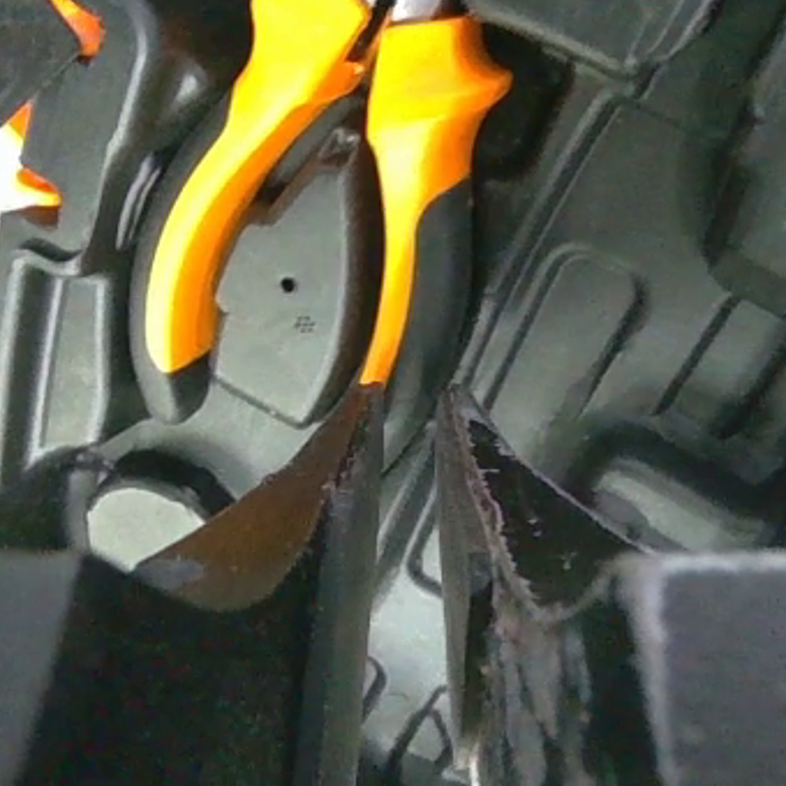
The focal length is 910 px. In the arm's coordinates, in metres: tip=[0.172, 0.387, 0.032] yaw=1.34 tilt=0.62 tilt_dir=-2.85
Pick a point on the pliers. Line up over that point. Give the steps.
Pliers: pixel (340, 19)
Where the gripper would land: (415, 399)
Offset right in the image ≈ -0.008 m
Offset up in the image ≈ 0.062 m
Image right, in the arm's axes = (cos(yaw), sin(yaw)) = (cos(1.34), sin(1.34)) = (0.229, 0.973)
Image up, in the arm's axes = (-sin(yaw), cos(yaw)) = (-0.973, 0.229)
Move = offset right × image right + offset up × image up = -0.008 × (0.229, 0.973) + 0.062 × (-0.973, 0.229) = (-0.062, 0.006) m
Target = tip + move = (0.172, 0.387) + (-0.062, 0.006) = (0.110, 0.393) m
Length of the move = √((-0.062)² + 0.006²) = 0.062 m
Lined up to begin with (within 0.02 m)? 0.062 ≥ 0.02, so no
